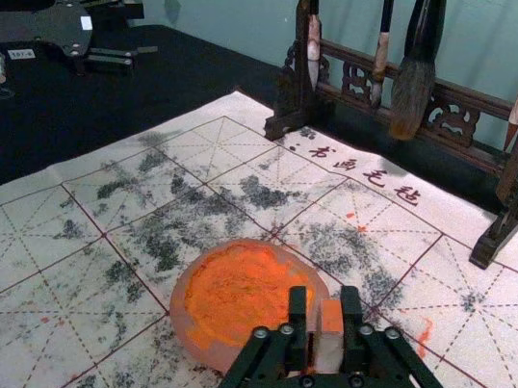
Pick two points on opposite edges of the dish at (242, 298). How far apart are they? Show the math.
Physical span: about 8.9 cm
Edge pixels: (174, 331), (310, 267)
Span in the image = sqrt((310 - 174)^2 + (331 - 267)^2) = 150 px
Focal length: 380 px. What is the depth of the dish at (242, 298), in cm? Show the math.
Depth = focal length * physical span / span in the image = 380 * 8.9 / 150 = 22.5 cm
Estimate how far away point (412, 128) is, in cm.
31.2
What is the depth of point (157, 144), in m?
0.42
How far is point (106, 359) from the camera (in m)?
0.23
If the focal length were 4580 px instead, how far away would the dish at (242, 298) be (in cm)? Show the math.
Depth = focal length * physical span / span in the image = 4580 * 8.9 / 150 = 271.7 cm
